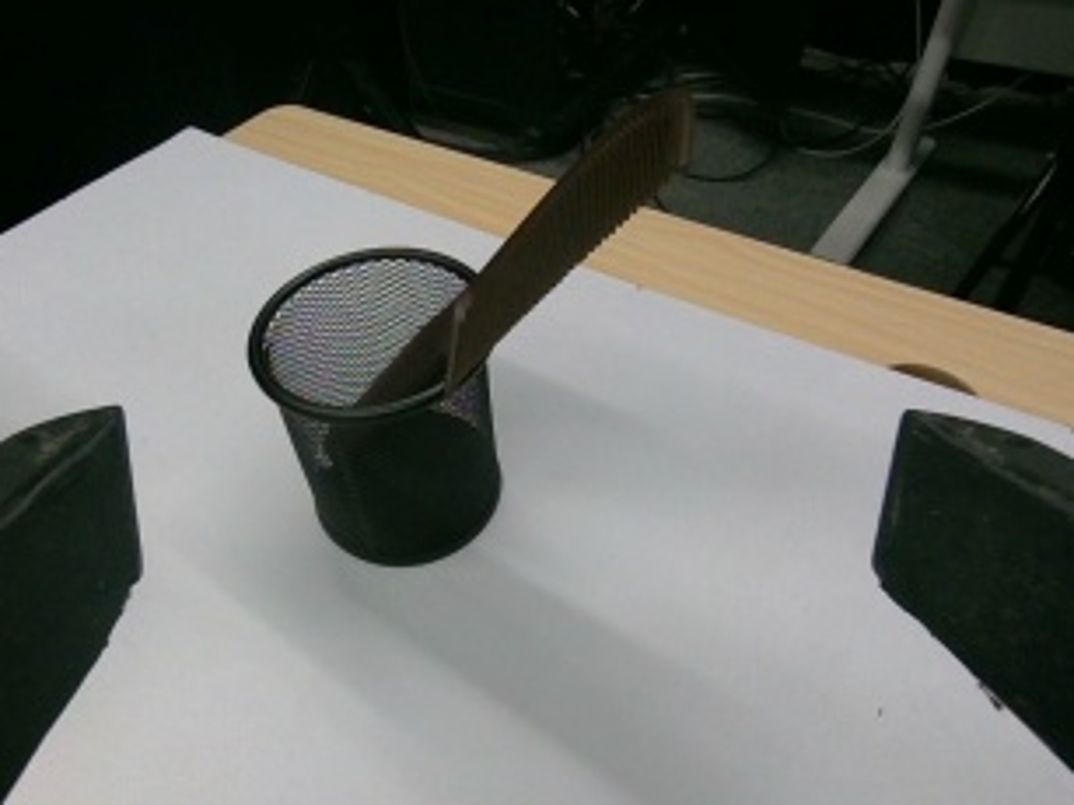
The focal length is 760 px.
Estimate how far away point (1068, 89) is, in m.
1.439
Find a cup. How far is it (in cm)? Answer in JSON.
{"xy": [397, 460], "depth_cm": 26.4}
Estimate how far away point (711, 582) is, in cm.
29.2
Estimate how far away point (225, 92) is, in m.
1.524
